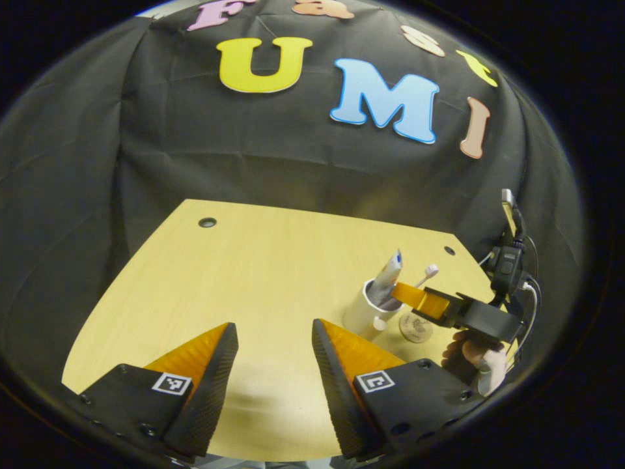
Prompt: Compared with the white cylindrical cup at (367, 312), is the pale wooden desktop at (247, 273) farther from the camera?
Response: yes

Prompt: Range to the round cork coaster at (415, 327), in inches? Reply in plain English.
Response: From where the picture was taken, the round cork coaster at (415, 327) is about 14.6 in away.

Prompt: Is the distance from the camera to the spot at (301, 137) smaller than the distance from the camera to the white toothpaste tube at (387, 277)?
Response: no

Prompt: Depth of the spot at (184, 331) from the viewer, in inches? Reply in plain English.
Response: In this image, the depth of the spot at (184, 331) is roughly 10.8 in.

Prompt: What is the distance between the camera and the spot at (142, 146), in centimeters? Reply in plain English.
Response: The spot at (142, 146) lies at roughly 57.1 cm from the camera.

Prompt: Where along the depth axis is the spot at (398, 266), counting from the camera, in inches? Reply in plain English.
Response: Measured from the camera, the spot at (398, 266) is 11.8 in away.

